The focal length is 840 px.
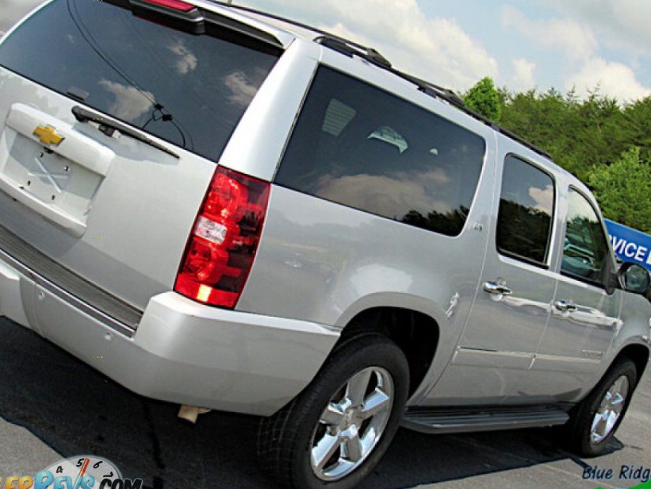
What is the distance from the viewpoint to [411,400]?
14.5 feet

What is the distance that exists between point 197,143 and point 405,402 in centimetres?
174

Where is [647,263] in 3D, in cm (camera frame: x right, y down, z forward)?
(807, 49, 2113)

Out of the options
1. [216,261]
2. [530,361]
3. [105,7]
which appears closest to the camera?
[216,261]

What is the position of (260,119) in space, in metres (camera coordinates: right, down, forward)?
(-0.25, -0.48, 3.25)

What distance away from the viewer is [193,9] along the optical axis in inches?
136

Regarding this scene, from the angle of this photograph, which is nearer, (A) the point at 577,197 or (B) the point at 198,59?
(B) the point at 198,59

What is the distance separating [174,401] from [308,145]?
3.80 ft

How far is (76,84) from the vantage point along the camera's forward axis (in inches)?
144

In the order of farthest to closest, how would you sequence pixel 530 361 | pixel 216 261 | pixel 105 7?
pixel 530 361, pixel 105 7, pixel 216 261

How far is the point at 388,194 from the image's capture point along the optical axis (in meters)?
3.81

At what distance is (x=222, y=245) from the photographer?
3.15 metres

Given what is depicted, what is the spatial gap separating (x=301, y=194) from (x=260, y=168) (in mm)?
226

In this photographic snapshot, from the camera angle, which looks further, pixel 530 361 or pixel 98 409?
pixel 530 361

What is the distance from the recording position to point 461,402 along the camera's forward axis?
4.80 metres

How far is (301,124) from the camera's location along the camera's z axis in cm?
339

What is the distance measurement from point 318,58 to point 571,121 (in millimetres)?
54614

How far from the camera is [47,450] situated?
11.8 feet

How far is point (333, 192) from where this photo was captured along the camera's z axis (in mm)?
3505

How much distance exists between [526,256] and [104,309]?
2.53 meters

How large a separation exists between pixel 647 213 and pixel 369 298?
30589 millimetres

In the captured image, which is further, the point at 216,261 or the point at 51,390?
the point at 51,390

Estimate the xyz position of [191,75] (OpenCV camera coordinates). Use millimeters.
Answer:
(-541, -681, 3383)
